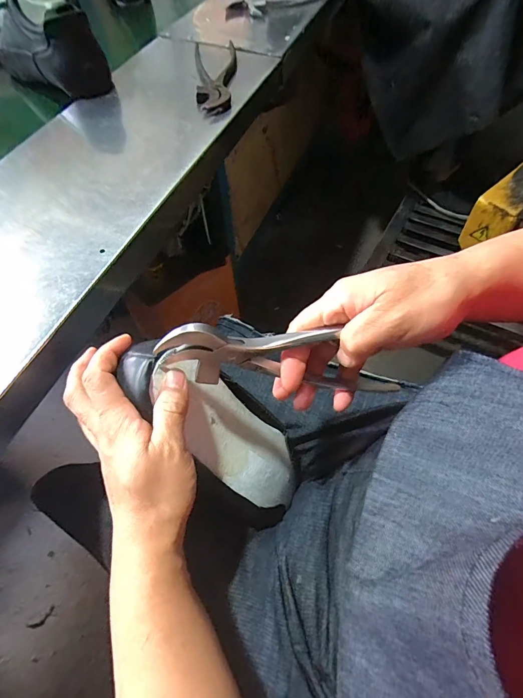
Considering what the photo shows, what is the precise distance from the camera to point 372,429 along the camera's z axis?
385 mm

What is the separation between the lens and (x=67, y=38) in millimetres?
457

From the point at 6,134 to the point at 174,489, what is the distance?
0.64 metres

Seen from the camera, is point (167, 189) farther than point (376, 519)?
Yes

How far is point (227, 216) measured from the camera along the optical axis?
38.10 inches

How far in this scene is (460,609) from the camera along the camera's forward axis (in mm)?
112

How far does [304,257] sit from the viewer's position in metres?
1.31

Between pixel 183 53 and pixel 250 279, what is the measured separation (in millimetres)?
668

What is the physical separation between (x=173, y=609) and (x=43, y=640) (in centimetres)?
80.7

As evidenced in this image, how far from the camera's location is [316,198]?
1.33 metres

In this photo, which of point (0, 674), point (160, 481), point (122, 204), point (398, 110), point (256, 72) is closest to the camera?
point (160, 481)

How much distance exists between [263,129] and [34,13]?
648mm

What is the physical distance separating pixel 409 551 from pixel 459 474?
0.05 m

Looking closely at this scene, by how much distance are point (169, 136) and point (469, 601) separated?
0.53 meters

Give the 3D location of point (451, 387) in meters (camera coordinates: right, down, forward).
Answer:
(0.118, 0.024, 0.223)

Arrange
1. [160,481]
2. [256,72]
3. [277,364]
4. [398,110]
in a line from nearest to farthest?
[160,481]
[277,364]
[256,72]
[398,110]

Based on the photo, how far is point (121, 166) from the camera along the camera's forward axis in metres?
0.43

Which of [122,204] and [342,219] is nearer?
[122,204]

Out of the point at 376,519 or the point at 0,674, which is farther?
the point at 0,674

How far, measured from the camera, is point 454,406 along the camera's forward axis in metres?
0.21

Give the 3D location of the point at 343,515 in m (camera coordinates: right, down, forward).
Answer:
(0.072, 0.147, 0.319)

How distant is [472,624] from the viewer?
0.351ft

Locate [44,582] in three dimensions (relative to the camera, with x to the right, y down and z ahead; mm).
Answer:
(-488, 525, 811)
